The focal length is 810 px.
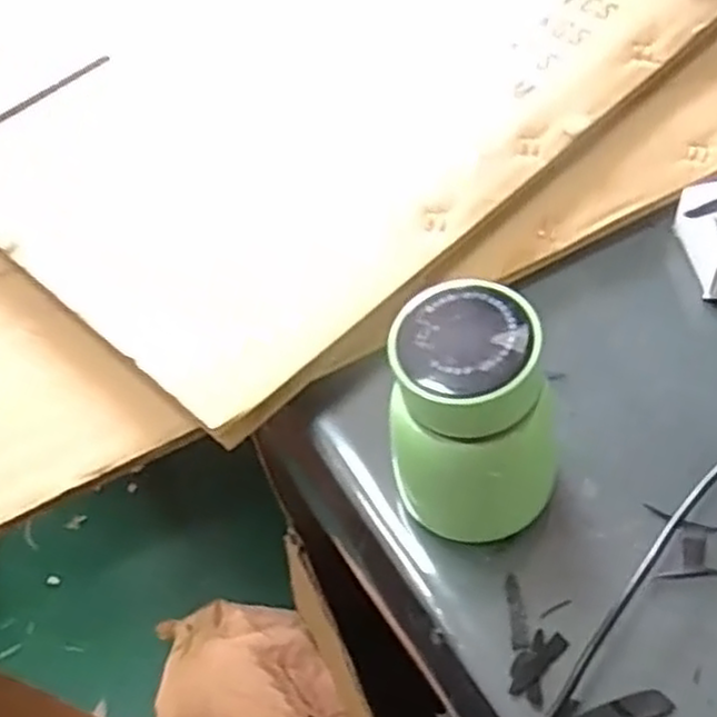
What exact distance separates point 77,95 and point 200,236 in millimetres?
137

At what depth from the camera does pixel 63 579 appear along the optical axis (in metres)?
1.437

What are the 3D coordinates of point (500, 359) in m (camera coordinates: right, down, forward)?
(0.058, 0.001, 0.324)

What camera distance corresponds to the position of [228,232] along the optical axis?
0.576 meters

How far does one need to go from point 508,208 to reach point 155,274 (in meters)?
0.225

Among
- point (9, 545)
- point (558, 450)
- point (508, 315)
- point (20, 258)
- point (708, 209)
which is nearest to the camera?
point (508, 315)

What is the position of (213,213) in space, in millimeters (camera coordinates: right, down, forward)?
(-91, -91, 585)

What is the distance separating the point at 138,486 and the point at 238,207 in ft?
3.300

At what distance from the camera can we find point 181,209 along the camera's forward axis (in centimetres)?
58.8

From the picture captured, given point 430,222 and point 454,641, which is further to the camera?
point 430,222

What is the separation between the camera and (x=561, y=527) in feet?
1.318

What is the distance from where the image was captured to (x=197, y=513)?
1528mm

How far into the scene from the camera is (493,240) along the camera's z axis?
502 mm

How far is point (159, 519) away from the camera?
150.8 centimetres

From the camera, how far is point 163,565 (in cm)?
150.4

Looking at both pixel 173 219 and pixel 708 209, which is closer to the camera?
pixel 708 209

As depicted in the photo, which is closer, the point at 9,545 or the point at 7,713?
the point at 7,713

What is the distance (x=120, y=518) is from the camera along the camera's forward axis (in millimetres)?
1477

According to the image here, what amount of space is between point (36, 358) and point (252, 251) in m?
0.147

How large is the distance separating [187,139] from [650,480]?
0.392 meters

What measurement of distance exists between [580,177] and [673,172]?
0.061 meters

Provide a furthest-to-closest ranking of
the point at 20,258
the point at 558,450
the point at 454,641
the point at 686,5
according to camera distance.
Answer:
the point at 686,5
the point at 20,258
the point at 558,450
the point at 454,641

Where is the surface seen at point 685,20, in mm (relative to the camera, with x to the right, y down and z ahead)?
(232, -234, 587)
